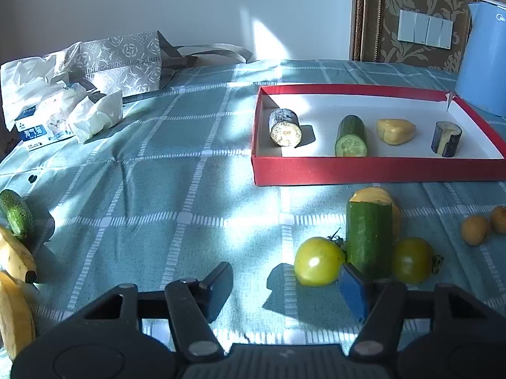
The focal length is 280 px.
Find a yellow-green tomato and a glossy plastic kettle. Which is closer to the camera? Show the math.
Yellow-green tomato: at (319, 260), depth ~ 17.9 cm
Glossy plastic kettle: at (492, 77), depth ~ 40.2 cm
Depths: 17.9 < 40.2
Closer to the camera: yellow-green tomato
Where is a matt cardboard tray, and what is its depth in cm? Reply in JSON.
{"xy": [374, 104], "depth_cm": 39.6}
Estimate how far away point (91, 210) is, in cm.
24.6
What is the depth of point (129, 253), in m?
0.21
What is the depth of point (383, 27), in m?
0.60
